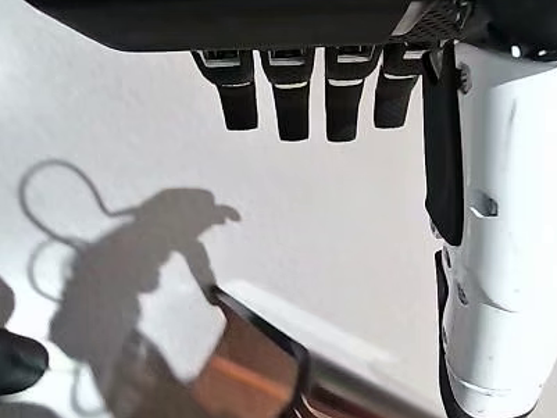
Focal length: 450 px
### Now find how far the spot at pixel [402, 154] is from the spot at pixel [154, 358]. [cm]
A straight line from the spot at pixel [154, 358] to the spot at pixel [402, 154] would be 48.8 cm long.

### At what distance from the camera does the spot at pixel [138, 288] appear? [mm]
The z-distance from the camera to the spot at pixel [138, 288] is 564 mm.

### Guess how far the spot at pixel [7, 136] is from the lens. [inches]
The z-distance from the camera to the spot at pixel [7, 136] is 21.3 in.

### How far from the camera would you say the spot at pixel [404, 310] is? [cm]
From the lens, the spot at pixel [404, 310] is about 69.5 cm away.

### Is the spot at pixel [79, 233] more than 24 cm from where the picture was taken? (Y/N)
Y

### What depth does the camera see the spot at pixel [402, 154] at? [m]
The camera is separated from the spot at pixel [402, 154] by 0.755 m.

